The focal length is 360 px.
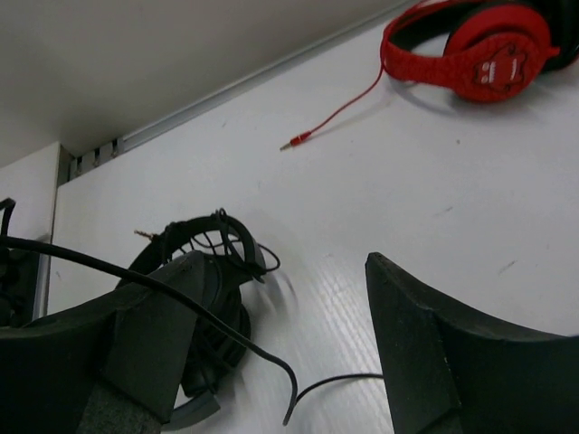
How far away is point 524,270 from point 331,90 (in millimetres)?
292

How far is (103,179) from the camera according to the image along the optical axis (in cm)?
45.4

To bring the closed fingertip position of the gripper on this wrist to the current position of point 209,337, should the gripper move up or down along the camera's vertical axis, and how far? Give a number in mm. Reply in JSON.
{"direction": "down", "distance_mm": 62}

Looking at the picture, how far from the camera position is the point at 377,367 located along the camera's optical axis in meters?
0.239

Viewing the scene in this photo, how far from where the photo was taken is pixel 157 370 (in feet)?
0.329

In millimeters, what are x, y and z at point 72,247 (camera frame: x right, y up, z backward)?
(-252, -37, -395)

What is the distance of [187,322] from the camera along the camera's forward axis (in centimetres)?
12.6

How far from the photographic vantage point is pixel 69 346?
0.062 m

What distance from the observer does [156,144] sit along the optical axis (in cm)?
46.9

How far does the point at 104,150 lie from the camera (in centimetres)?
52.9

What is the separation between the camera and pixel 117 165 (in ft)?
1.522

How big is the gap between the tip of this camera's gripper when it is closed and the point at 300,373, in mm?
138

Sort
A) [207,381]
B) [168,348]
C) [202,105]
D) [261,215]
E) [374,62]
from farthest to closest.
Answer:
[202,105] → [374,62] → [261,215] → [207,381] → [168,348]

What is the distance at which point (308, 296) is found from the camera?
11.16 inches

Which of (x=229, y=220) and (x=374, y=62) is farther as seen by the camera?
(x=374, y=62)

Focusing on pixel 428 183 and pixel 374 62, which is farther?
pixel 374 62

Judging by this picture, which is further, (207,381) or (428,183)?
(428,183)

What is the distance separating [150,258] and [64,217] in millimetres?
211

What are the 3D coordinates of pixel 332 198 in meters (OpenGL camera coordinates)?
(0.033, 0.015, -0.335)

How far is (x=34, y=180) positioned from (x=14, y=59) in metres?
0.155

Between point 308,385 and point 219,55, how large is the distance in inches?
18.49

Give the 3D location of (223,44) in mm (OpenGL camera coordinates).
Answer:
(-109, 249, -518)

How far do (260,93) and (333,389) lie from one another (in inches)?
14.64

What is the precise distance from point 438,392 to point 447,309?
0.020 m

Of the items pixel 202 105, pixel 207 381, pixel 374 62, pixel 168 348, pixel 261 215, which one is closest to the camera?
pixel 168 348

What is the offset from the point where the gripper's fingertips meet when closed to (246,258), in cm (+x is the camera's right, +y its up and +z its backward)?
(-3.0, -1.2, -10.0)

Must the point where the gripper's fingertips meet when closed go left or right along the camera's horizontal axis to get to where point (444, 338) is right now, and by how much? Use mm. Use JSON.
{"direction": "right", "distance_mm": 35}
